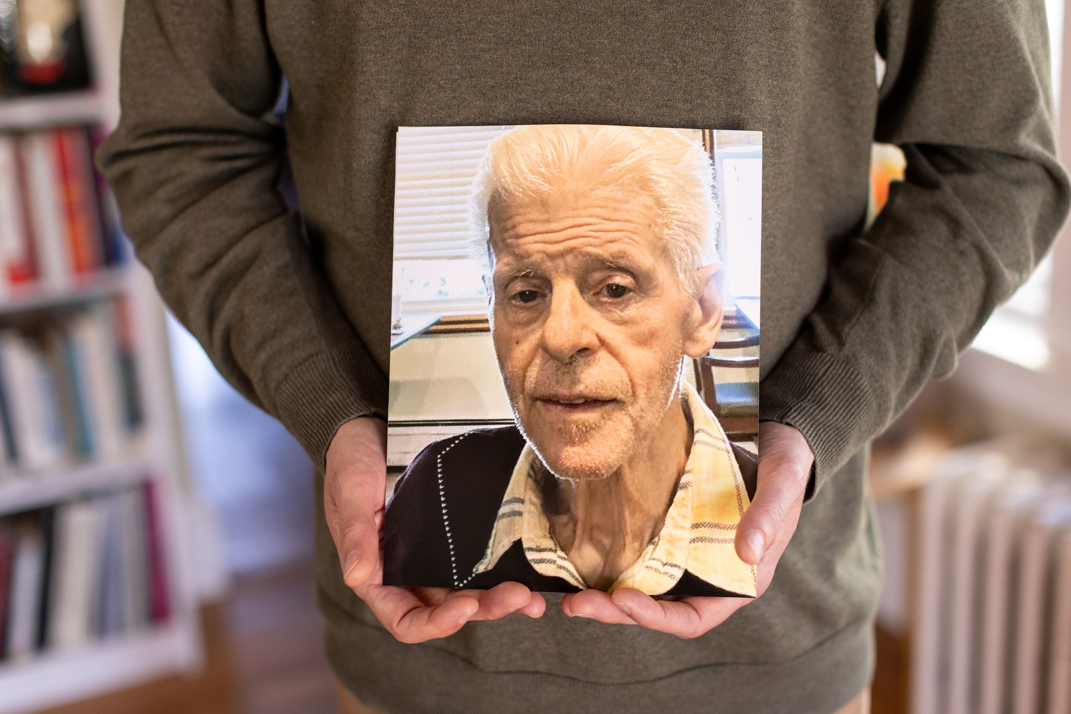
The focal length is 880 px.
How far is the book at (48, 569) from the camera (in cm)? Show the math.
Edges: (48, 507), (43, 649)
Actual size ≈ 30.3 cm
Apparent size = √((48 - 43)² + (649 - 507)²) = 142 px
Depth = focal length × actual size / apparent size = 880 × 30.3 / 142 = 187.8 cm
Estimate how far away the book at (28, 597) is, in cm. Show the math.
Edges: (32, 517), (21, 660)
Actual size ≈ 30.3 cm
Apparent size = √((32 - 21)² + (660 - 517)²) = 143 px
Depth = focal length × actual size / apparent size = 880 × 30.3 / 143 = 186.5 cm
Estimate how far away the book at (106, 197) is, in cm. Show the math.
Edges: (101, 127), (119, 263)
Actual size ≈ 28.7 cm
Apparent size = √((119 - 101)² + (263 - 127)²) = 137 px
Depth = focal length × actual size / apparent size = 880 × 28.7 / 137 = 184.4 cm
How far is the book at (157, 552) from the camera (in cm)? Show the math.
Edges: (151, 481), (161, 622)
Actual size ≈ 32.0 cm
Apparent size = √((161 - 151)² + (622 - 481)²) = 141 px
Depth = focal length × actual size / apparent size = 880 × 32.0 / 141 = 199.7 cm
